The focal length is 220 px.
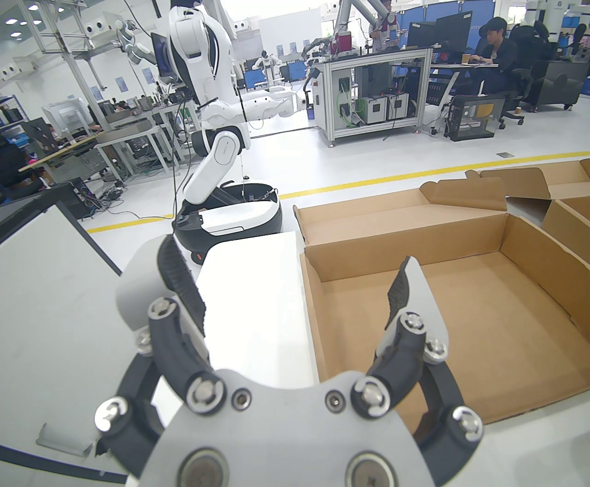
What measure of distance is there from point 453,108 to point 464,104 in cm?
12.1

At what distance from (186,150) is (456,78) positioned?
376.3 cm

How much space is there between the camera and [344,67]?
92.73 inches

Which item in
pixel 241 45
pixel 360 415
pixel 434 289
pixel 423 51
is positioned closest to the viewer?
pixel 360 415

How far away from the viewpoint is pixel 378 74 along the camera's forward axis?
273.0cm

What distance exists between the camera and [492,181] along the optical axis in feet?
1.077

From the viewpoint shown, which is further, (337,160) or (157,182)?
(157,182)

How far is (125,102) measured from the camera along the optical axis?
3.551m

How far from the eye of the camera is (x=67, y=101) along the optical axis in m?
2.766

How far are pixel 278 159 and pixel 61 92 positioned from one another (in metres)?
4.345

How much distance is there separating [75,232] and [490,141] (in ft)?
11.267

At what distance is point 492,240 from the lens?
1.053 ft

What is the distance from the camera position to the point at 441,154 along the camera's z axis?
221.5 cm

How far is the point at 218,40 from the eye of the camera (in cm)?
90.9

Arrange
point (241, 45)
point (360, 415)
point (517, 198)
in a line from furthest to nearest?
point (241, 45)
point (517, 198)
point (360, 415)

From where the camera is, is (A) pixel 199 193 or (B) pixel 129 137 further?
(B) pixel 129 137

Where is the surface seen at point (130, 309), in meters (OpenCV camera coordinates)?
(-0.061, 0.024, 0.083)

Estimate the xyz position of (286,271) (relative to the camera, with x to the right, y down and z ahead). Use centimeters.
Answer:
(-0.2, 4.4, 38.7)

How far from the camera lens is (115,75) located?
3835 millimetres

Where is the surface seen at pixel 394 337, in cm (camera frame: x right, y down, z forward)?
(3.8, 3.3, 7.8)

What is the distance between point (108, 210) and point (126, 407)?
342.7 centimetres

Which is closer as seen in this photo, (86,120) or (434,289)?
(434,289)

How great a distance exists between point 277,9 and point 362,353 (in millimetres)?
5846
